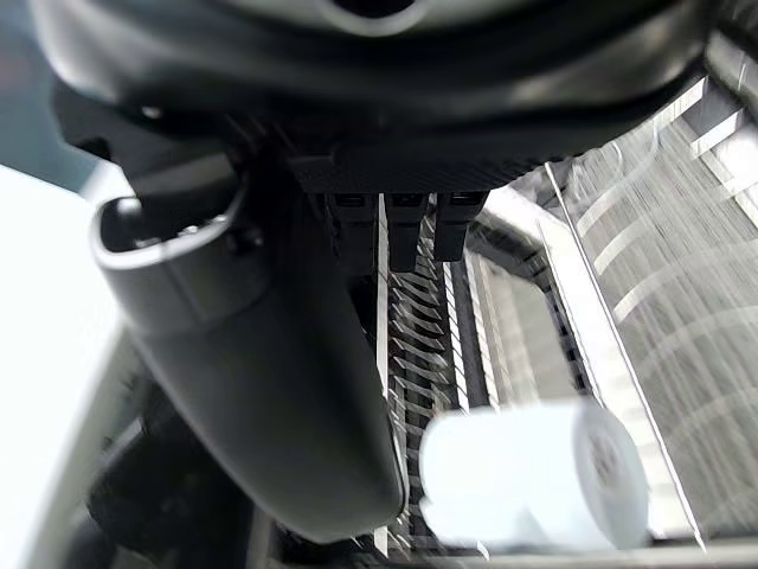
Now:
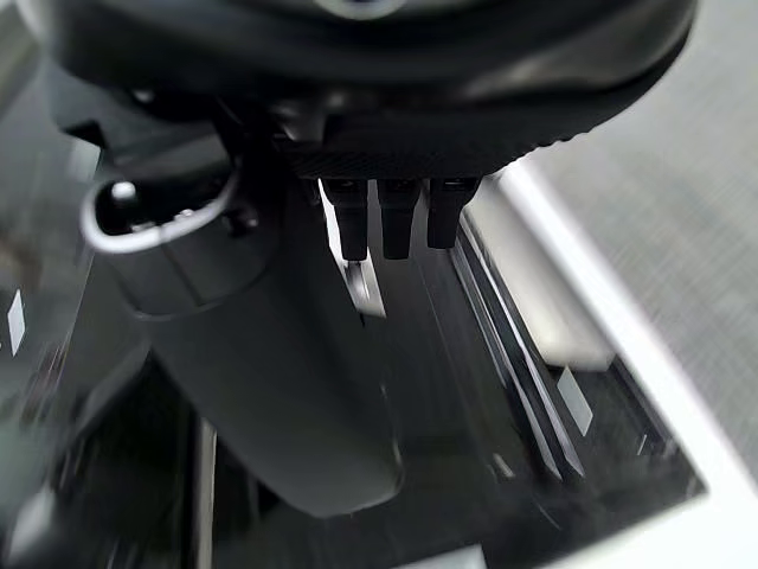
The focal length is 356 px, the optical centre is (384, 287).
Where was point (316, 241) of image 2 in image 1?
on the gripper
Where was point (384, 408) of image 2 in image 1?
on the gripper
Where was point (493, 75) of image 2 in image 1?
on the gripper
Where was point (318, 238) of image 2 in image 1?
on the gripper
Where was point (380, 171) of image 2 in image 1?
on the gripper
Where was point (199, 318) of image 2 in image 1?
on the gripper
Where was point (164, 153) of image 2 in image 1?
on the gripper
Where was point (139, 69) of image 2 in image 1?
on the gripper
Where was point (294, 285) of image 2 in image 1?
on the gripper
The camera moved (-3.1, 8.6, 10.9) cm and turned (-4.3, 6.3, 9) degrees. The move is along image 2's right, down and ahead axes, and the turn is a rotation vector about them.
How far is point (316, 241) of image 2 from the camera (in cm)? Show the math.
Same point in image 1: it moves with the camera, so can't triangulate
Depth by eye ≈ 6.5 cm
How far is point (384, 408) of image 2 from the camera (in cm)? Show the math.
Same point in image 1: it moves with the camera, so can't triangulate
Depth by eye ≈ 8.5 cm
